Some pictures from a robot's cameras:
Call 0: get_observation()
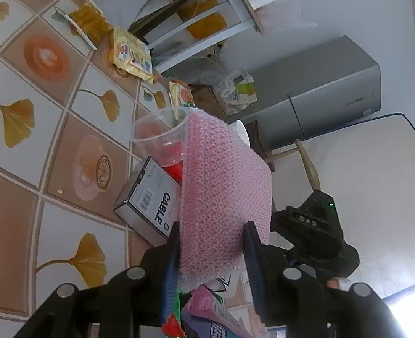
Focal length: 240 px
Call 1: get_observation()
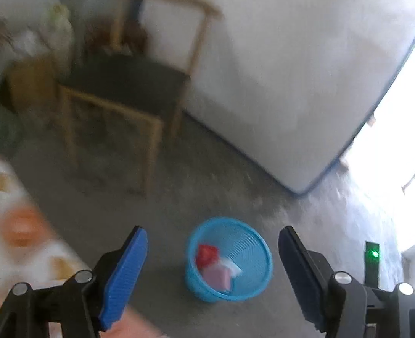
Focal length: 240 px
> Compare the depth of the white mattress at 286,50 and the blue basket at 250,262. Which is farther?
The white mattress.
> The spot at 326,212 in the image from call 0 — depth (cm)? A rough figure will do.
27 centimeters.
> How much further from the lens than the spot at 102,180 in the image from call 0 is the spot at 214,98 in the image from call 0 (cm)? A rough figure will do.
133 centimeters.
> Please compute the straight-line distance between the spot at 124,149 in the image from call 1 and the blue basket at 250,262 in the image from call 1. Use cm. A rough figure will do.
74 centimeters.
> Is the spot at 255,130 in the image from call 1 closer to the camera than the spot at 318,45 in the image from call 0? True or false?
True.
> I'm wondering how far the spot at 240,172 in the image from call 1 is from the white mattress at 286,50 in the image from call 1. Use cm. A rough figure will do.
65 centimeters.
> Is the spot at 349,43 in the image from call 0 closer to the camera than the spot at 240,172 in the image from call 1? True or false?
False.
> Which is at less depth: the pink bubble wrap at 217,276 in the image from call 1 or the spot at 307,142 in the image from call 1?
The pink bubble wrap at 217,276 in the image from call 1.
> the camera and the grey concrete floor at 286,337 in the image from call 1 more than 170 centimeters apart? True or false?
False.
